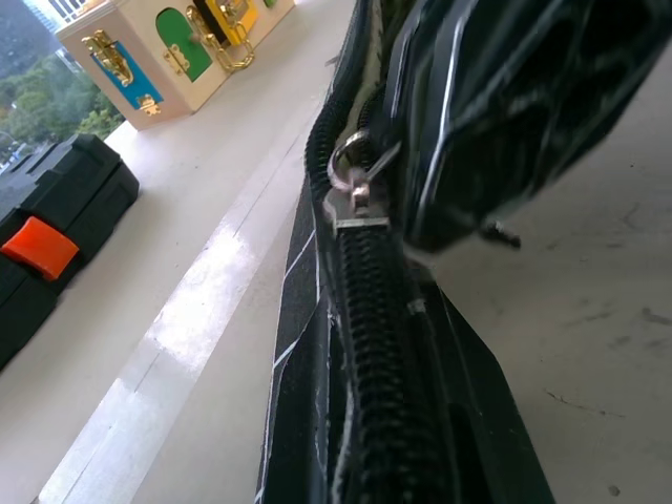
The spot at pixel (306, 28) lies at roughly 455 millimetres from the camera.
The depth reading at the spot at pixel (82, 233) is 285 millimetres.
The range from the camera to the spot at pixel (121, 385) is 191 millimetres.
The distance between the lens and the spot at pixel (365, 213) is 69 millimetres.
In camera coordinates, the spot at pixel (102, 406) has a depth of 187 millimetres.
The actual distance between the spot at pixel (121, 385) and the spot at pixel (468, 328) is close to 178 millimetres.
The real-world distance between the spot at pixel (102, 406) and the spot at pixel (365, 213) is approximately 179 millimetres.
